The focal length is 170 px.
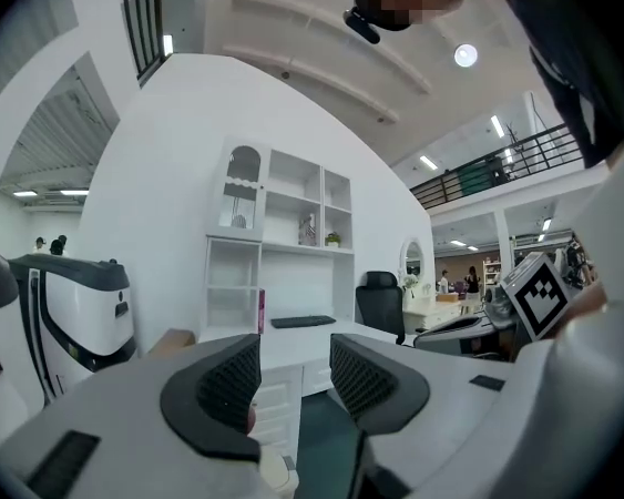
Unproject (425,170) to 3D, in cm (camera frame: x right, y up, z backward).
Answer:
(388.0, 266.9, -486.6)

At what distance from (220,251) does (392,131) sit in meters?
6.50

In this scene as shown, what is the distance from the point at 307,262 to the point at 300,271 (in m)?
0.09

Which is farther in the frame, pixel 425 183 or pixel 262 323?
pixel 425 183

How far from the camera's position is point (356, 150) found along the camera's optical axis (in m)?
1.90

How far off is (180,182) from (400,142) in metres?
6.24

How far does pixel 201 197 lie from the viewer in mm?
1032

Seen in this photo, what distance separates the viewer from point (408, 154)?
4.63 meters

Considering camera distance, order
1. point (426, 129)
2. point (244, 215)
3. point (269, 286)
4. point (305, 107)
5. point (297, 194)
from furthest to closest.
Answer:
point (426, 129) → point (305, 107) → point (297, 194) → point (269, 286) → point (244, 215)

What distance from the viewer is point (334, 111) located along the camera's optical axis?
4.33 meters

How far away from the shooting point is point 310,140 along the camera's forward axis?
1.57m

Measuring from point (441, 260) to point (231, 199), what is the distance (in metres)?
8.49

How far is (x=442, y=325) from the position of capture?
0.21 metres

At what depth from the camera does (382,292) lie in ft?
5.17

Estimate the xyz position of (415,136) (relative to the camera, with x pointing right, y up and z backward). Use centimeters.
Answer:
(337.4, 358.4, -437.9)

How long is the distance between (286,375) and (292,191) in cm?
126.3

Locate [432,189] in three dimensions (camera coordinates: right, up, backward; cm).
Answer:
(370.0, 182.0, -440.0)

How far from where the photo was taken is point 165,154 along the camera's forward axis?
0.92 m

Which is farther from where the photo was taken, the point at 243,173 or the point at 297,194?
the point at 297,194

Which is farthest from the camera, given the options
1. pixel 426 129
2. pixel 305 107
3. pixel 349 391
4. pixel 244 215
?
pixel 426 129

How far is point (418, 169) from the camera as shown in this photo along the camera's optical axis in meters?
5.05

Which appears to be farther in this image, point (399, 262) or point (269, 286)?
point (399, 262)

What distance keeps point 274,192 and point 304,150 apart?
81.1 cm
